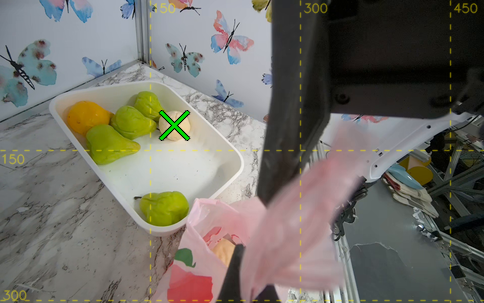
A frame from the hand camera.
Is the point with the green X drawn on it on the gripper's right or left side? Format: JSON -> {"value": "left"}
